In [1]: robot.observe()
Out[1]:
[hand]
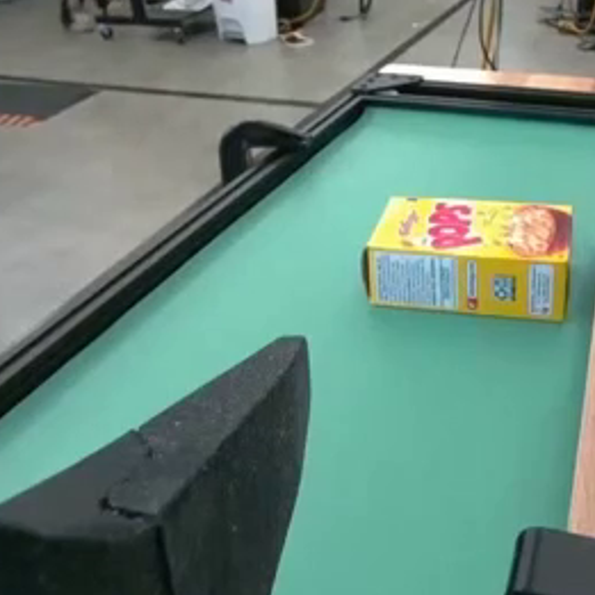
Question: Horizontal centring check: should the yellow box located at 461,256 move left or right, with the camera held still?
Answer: left

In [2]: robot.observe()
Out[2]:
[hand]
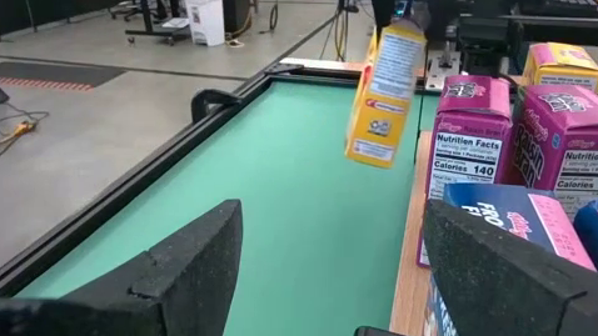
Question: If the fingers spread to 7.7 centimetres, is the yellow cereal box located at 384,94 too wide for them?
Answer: no

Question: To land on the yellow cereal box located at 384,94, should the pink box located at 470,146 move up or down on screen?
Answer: up

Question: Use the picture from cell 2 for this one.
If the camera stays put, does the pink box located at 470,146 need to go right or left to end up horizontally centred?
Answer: left

